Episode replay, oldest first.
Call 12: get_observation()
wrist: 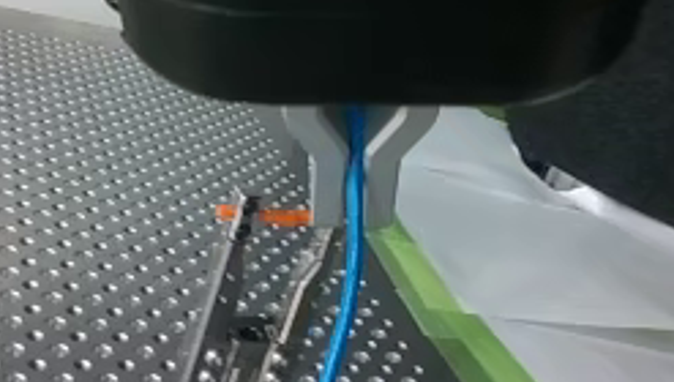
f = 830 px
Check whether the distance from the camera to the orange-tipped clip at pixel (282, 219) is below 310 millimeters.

yes

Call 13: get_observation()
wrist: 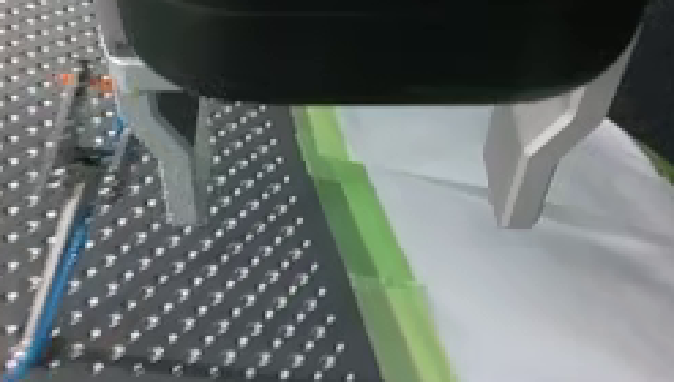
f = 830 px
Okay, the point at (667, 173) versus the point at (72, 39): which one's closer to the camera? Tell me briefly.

The point at (72, 39), it seems.

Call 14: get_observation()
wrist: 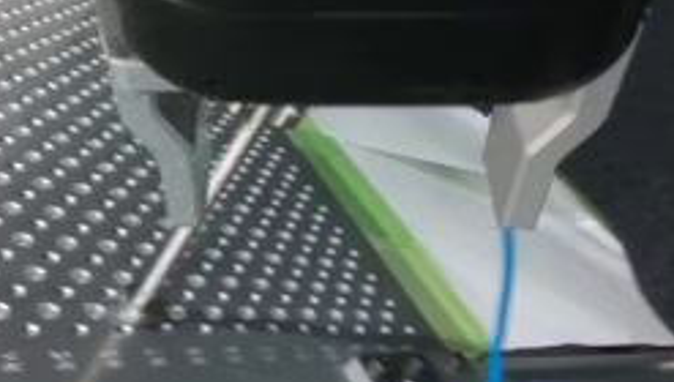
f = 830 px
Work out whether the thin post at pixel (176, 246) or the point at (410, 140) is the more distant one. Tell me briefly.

The point at (410, 140) is further away.

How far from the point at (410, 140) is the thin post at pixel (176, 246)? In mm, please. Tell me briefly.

Around 428 millimeters.

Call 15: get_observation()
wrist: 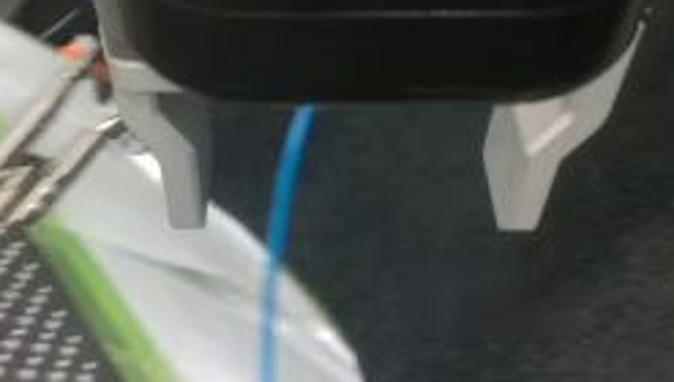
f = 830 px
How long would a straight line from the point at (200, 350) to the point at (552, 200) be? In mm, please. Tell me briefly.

approx 345 millimeters

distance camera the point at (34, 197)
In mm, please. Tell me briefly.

265 millimeters, roughly.

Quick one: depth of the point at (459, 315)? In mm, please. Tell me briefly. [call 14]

509 millimeters or so.

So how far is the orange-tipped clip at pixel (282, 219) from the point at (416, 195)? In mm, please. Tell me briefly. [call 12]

Close to 484 millimeters.

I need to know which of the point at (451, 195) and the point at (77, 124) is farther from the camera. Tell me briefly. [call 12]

I think the point at (451, 195).

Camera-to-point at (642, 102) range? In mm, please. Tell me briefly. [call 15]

Roughly 726 millimeters from the viewpoint.

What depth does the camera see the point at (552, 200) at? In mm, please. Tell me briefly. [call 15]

Depth: 743 millimeters.

